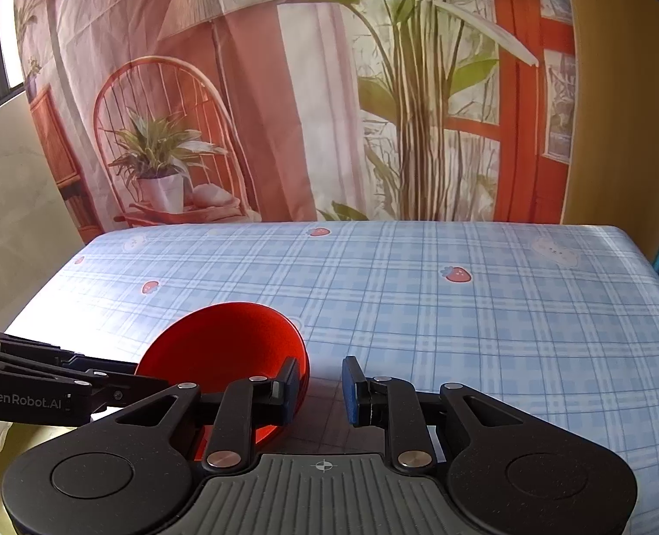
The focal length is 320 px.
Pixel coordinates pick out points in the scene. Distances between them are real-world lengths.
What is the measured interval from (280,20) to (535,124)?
37.3 cm

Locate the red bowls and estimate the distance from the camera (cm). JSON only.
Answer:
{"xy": [222, 348], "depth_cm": 19.4}

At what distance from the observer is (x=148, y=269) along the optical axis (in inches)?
16.25

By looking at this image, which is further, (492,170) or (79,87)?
(79,87)

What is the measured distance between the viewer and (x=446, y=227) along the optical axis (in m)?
0.39

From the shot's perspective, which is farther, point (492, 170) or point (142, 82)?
point (142, 82)

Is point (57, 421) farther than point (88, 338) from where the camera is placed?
No

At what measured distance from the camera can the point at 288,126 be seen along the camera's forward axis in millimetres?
471

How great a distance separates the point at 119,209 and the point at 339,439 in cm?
81.9

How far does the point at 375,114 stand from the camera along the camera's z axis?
0.42m

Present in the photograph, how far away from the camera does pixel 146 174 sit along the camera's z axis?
0.61 meters

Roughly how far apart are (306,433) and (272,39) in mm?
485

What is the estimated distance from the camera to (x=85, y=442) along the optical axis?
0.05 metres

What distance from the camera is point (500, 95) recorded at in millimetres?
337

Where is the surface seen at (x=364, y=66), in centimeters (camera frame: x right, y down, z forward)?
(4.9, -27.6, 38.2)

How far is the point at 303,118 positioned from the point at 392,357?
373 millimetres

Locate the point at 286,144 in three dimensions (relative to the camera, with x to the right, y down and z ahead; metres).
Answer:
(-0.068, -0.198, 0.494)

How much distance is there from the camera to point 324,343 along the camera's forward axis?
0.878 feet
